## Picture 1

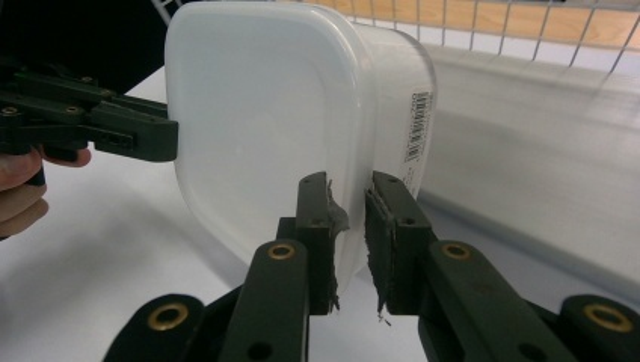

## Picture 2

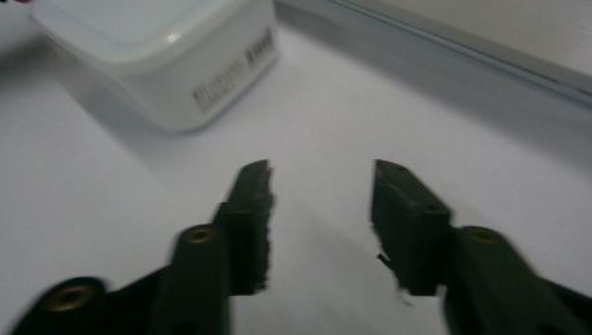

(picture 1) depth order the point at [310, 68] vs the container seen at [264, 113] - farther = container seen at [264, 113]
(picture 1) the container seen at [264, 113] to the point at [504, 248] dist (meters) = 0.159
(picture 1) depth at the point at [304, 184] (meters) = 0.098
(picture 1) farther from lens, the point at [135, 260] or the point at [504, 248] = point at [135, 260]
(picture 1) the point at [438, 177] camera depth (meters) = 0.218
